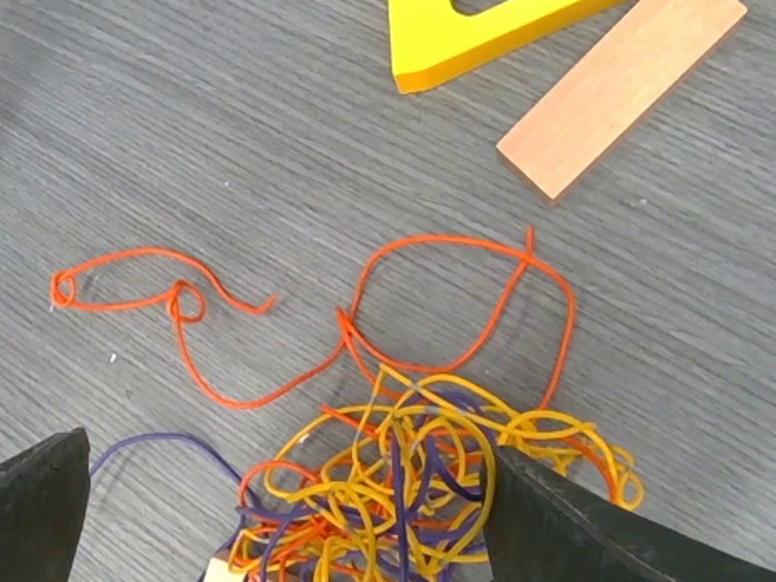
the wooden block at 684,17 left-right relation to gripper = right
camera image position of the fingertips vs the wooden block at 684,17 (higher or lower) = lower
